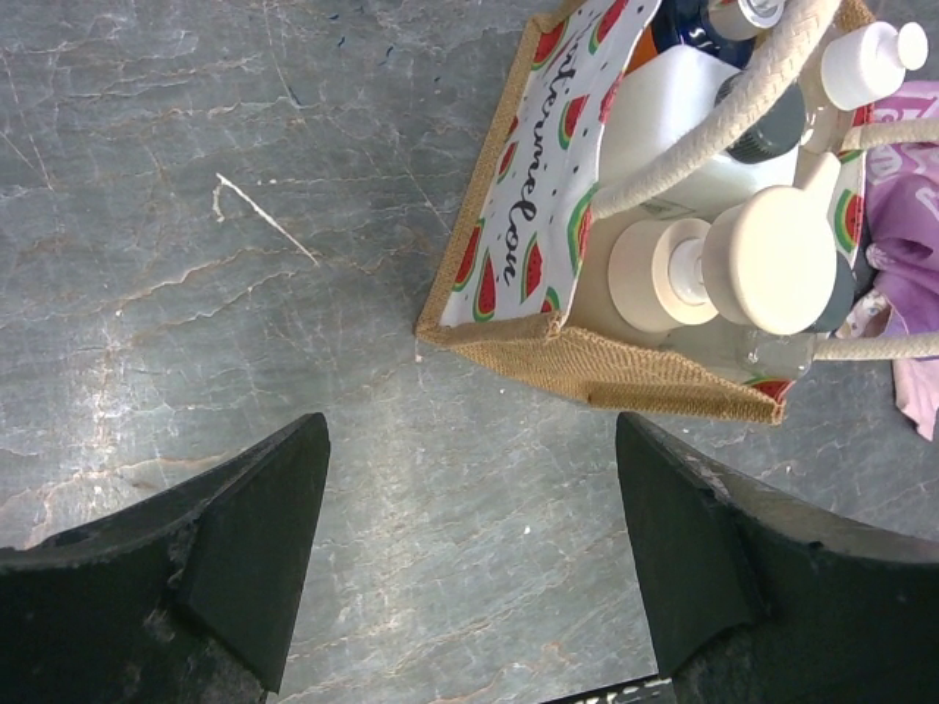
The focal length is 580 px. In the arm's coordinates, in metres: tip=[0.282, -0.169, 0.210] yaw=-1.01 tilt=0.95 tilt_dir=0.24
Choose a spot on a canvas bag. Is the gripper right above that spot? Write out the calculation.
Canvas bag: pixel (496, 308)
Going straight down, the gripper lands at: (334, 385)
Error right in the picture ~ 0.066 m
Error up in the picture ~ 0.040 m
Picture right, in the arm's axes = (cos(yaw), sin(yaw)) = (cos(-1.01), sin(-1.01)) = (0.532, -0.847)
Picture up, in the arm's axes = (-sin(yaw), cos(yaw)) = (0.847, 0.532)
Move = error right * picture right + error up * picture up = 0.066 * (0.532, -0.847) + 0.040 * (0.847, 0.532) = (0.069, -0.035) m
Goal = tip + move = (0.282, -0.169) + (0.069, -0.035) = (0.351, -0.204) m
Distance to move = sqrt(0.069**2 + (-0.035)**2) = 0.077 m
Lined up (within 0.02 m)? 0.077 >= 0.02, so no
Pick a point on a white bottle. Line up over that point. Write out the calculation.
White bottle: pixel (666, 96)
Going straight down, the gripper lands at: (334, 385)
Error right in the picture ~ 0.098 m
Error up in the picture ~ 0.117 m
Picture right, in the arm's axes = (cos(yaw), sin(yaw)) = (cos(-1.01), sin(-1.01)) = (0.532, -0.847)
Picture up, in the arm's axes = (-sin(yaw), cos(yaw)) = (0.847, 0.532)
Move = error right * picture right + error up * picture up = 0.098 * (0.532, -0.847) + 0.117 * (0.847, 0.532) = (0.151, -0.021) m
Goal = tip + move = (0.282, -0.169) + (0.151, -0.021) = (0.433, -0.190) m
Distance to move = sqrt(0.151**2 + (-0.021)**2) = 0.152 m
Lined up before moving (within 0.02 m)? 0.152 >= 0.02, so no
